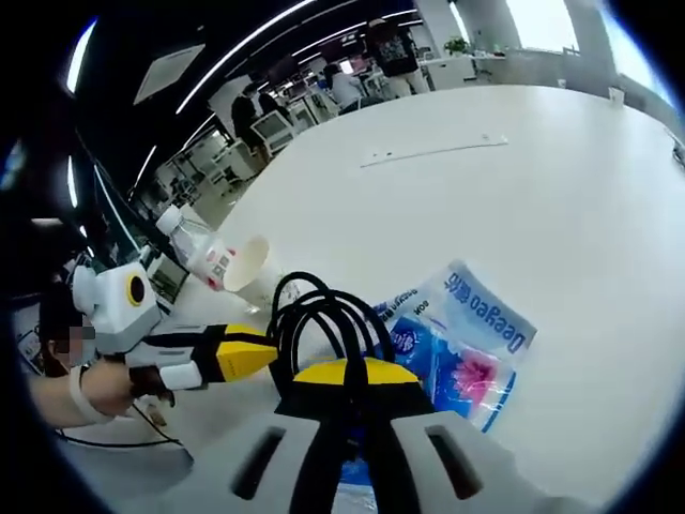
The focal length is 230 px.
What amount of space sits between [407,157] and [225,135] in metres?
5.446

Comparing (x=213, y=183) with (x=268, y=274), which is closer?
(x=268, y=274)

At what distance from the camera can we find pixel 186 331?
0.522 ft

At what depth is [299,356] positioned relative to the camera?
0.217 metres

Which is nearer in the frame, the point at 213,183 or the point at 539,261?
the point at 539,261

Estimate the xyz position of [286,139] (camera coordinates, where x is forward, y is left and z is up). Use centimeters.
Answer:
(239.1, 79.7, 147.6)

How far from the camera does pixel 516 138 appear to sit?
29.5cm

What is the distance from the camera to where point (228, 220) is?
586 mm

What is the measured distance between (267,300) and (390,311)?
123 mm

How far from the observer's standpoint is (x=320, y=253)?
306mm

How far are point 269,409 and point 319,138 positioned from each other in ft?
2.618

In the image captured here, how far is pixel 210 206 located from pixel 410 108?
429.2cm

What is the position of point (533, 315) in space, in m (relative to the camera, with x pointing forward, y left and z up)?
(0.143, -0.154, -0.046)

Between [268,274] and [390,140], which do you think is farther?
[390,140]

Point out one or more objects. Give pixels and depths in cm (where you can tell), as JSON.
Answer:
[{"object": "white table", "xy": [514, 171], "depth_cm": 24.9}, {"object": "packet", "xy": [467, 343]}, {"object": "cable", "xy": [321, 310]}]

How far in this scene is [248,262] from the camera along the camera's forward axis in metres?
0.229

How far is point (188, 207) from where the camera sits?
1.554 metres

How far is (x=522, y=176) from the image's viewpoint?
23.7 cm
